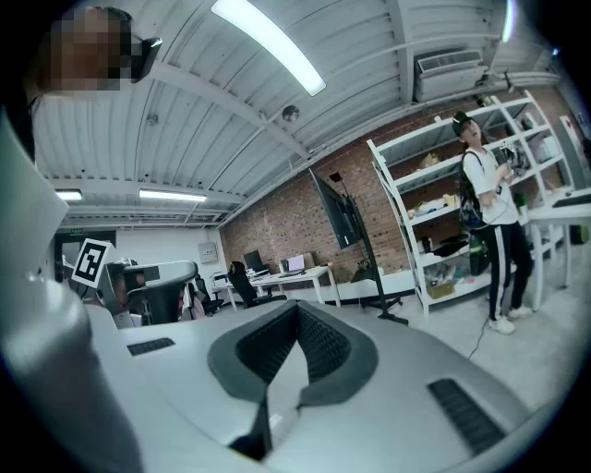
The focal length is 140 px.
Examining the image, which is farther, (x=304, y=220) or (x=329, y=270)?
(x=304, y=220)

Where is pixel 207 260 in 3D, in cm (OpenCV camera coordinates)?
(-277.1, 82.8, 384.5)

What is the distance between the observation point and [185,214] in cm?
327.1

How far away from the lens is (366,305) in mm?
1727

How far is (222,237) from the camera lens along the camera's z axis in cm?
431.3

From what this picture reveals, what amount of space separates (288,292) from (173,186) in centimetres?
317.2

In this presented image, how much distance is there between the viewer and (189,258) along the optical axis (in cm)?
351.2

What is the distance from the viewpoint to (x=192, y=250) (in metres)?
3.632

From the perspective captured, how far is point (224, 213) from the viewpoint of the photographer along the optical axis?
4042mm

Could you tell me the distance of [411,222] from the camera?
112.5 centimetres

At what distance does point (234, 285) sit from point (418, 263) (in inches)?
81.48

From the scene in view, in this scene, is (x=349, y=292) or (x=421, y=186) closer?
(x=421, y=186)

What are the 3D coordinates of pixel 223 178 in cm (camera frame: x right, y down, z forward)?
(-152.8, -113.2, 258.2)

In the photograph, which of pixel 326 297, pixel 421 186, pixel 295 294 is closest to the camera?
pixel 421 186

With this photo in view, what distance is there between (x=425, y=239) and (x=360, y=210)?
98.6cm

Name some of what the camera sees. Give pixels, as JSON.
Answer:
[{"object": "white shelves", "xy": [434, 212]}, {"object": "person", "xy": [488, 199]}]

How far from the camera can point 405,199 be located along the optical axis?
5.250ft

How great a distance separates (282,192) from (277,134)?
1.216m
